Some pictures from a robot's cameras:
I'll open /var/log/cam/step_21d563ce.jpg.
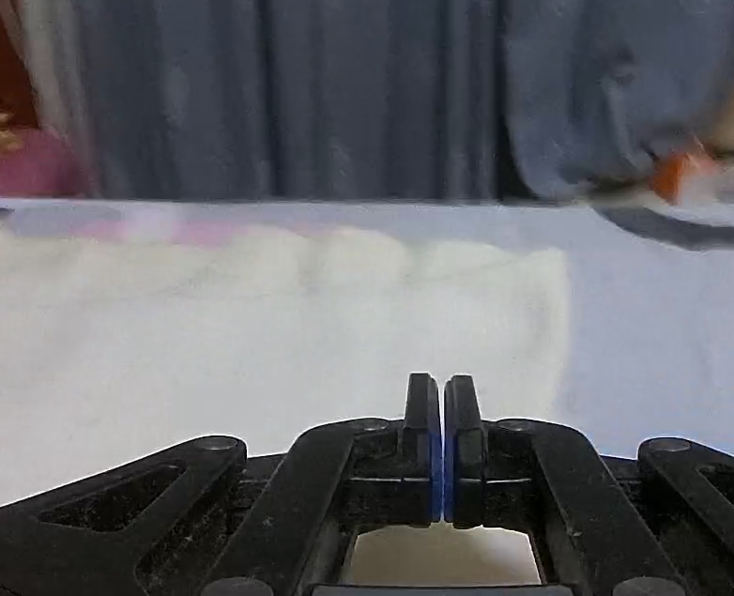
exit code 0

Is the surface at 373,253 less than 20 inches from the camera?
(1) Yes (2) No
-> (1) Yes
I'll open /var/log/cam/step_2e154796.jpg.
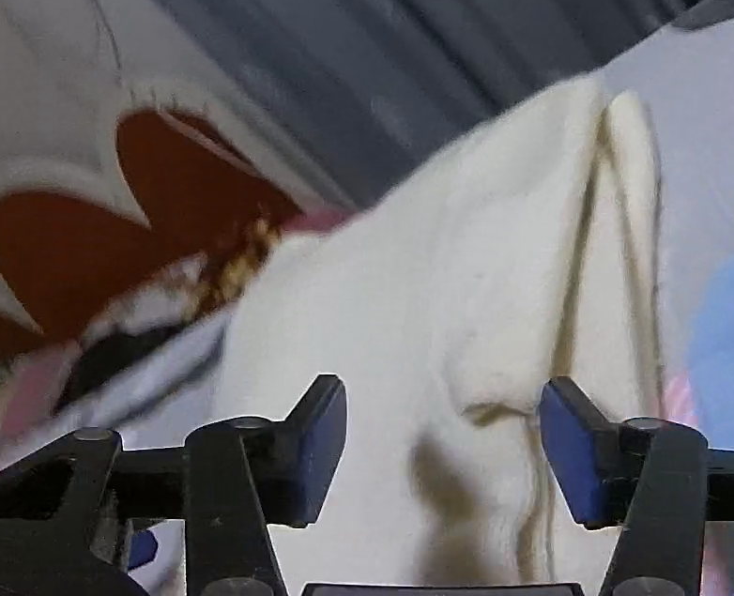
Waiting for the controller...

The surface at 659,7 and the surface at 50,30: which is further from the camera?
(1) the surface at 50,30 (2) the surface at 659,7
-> (1) the surface at 50,30
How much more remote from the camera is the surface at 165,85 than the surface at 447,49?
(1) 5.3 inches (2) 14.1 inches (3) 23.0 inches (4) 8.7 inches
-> (4) 8.7 inches
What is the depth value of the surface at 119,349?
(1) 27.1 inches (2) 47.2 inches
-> (2) 47.2 inches
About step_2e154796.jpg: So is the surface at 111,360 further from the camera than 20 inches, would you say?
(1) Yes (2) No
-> (1) Yes
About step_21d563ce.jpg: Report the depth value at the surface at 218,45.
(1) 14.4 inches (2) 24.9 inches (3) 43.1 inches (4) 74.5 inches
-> (3) 43.1 inches
